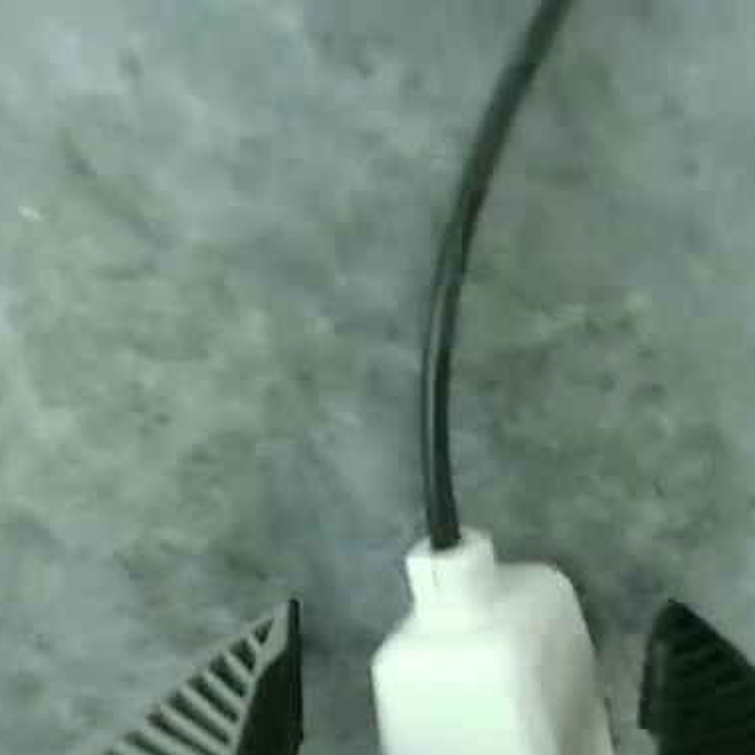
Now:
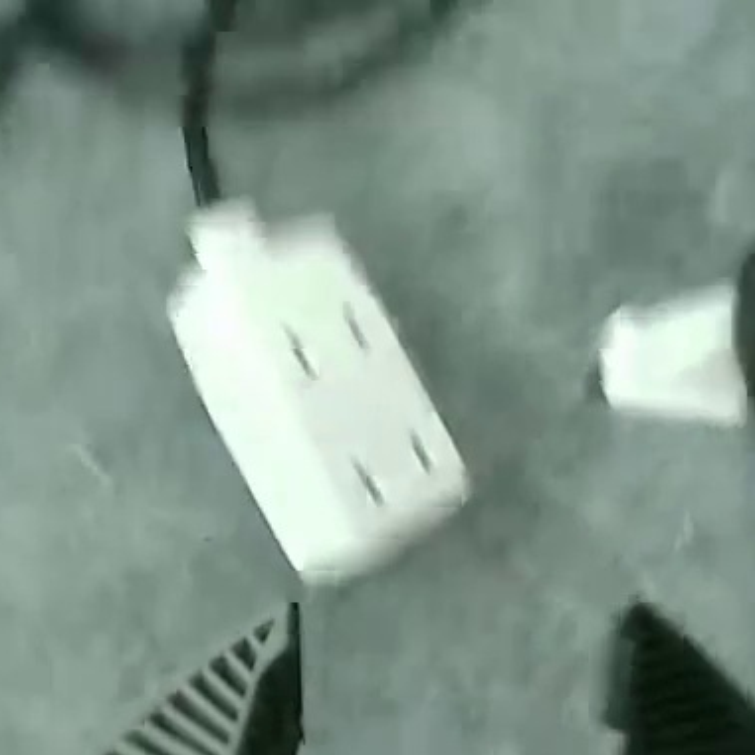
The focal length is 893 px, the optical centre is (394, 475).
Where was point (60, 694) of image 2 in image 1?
[215, 371]
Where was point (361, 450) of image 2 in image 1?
moved
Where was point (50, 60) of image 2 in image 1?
out of view
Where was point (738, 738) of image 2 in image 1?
on the gripper
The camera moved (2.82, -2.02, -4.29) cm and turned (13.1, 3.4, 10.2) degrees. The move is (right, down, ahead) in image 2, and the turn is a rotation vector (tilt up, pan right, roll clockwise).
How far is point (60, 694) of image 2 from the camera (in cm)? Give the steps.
In image 1: (215, 371)
Lens distortion: small
Without the rotation = (215, 371) rotated by (-13.1, -3.4, -10.2) degrees = (161, 614)
Shift in x = 161 - 60 = 101 px
Pixels from centre = 161 - 394 = -233 px
Depth = (focal length * move right - pixels from centre * move ahead) / shift = (893 * 2.82 - (-233) * (-4.29)) / 101 = (2518.26 - 999.57) / 101 = 1518.69 / 101 = 15.0 cm
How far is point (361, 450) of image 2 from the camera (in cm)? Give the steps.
In image 1: it moved, so can't triangulate
Depth by eye ~ 14.3 cm
